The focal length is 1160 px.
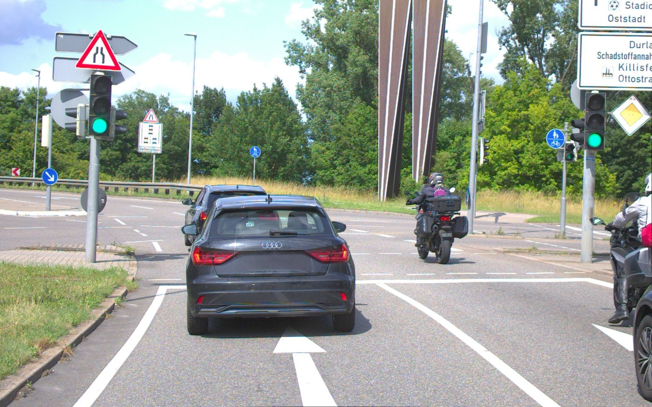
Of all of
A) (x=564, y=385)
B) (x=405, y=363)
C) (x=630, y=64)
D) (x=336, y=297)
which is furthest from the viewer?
(x=630, y=64)

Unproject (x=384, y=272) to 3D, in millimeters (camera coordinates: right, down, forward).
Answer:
(1009, 1217, 19477)

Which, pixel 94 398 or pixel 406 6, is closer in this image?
pixel 94 398

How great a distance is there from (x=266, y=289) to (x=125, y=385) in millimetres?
2377

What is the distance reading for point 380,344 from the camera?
37.1 feet

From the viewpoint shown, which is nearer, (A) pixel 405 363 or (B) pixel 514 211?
(A) pixel 405 363

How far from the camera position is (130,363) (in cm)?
1008

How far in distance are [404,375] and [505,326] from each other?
11.1ft

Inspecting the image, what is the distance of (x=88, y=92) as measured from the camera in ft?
70.6

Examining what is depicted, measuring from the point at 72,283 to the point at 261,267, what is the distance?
5433 mm

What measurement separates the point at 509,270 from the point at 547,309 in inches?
228

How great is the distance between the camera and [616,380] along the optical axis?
9.25 m

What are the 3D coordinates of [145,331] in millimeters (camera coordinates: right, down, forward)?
(-1880, 1384, 12292)

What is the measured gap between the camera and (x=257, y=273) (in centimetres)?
1111

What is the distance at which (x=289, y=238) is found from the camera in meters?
11.2

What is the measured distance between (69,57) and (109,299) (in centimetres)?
833

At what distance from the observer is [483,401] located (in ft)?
27.2

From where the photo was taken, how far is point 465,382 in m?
9.05

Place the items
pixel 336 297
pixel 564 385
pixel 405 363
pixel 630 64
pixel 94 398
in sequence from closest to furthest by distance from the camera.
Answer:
pixel 94 398
pixel 564 385
pixel 405 363
pixel 336 297
pixel 630 64

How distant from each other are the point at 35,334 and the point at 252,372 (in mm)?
2458

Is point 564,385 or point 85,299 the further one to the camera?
point 85,299

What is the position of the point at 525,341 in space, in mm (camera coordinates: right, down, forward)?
(1963, 1381, 11346)

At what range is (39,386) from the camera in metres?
8.90
